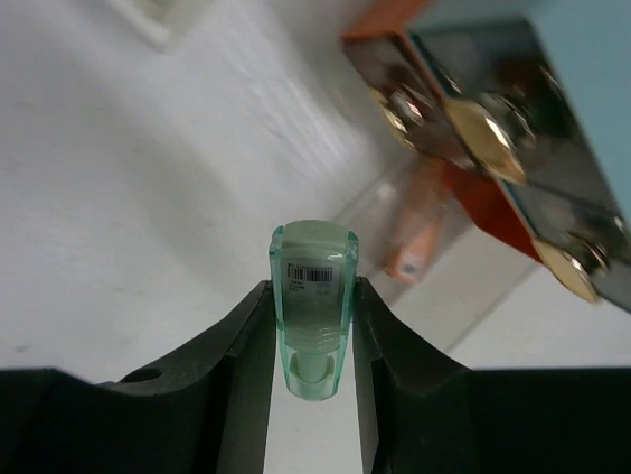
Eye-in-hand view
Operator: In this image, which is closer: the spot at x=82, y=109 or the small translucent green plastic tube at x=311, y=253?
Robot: The small translucent green plastic tube at x=311, y=253 is in front.
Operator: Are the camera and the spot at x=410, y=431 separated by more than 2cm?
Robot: Yes
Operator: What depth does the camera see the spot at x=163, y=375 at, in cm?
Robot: It's about 7.2cm away.
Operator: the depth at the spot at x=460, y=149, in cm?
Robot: The depth is 20.9cm.
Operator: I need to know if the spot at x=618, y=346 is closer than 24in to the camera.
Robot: Yes
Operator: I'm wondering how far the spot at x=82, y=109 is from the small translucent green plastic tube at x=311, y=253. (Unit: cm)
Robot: ~15.7cm
